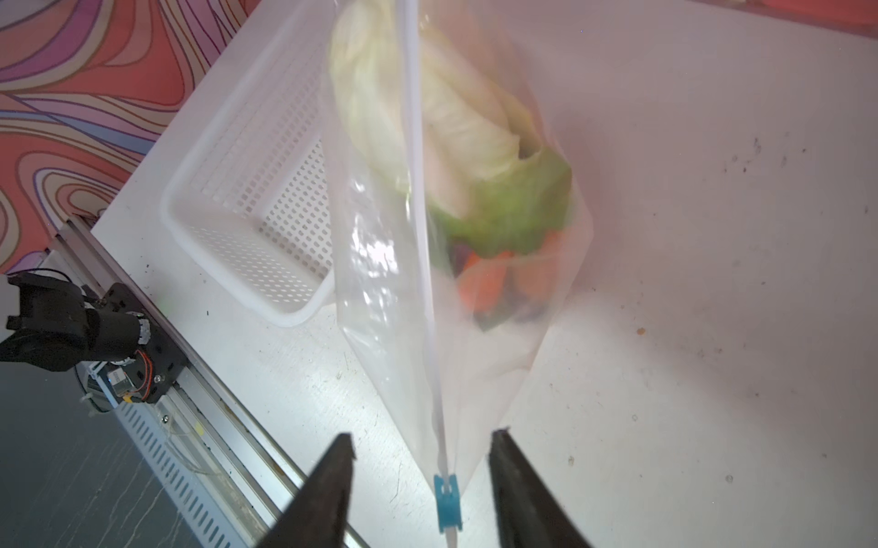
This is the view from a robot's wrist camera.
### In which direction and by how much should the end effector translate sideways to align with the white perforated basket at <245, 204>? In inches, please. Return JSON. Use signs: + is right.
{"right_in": -9.5}

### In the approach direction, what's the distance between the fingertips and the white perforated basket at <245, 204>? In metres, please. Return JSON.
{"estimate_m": 0.364}

